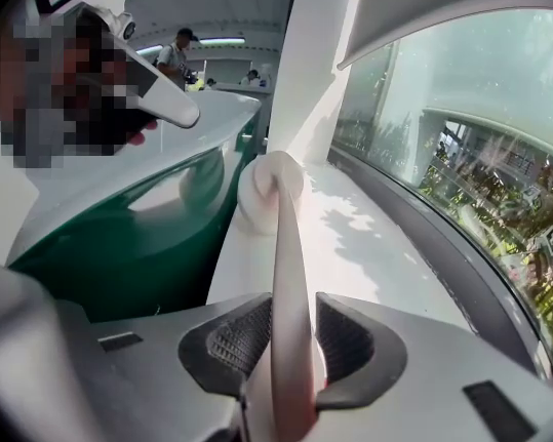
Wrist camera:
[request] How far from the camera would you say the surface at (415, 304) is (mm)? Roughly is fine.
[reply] 116 mm
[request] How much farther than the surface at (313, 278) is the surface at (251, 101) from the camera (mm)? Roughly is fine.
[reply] 641 mm
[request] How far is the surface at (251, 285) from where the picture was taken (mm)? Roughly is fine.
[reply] 131 mm
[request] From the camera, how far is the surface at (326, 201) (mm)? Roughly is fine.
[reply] 283 mm
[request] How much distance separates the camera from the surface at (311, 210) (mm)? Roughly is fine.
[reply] 248 mm
